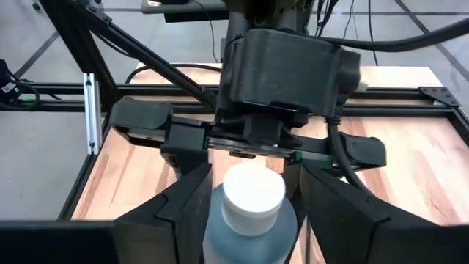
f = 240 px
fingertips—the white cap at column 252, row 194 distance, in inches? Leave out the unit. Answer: 0.5
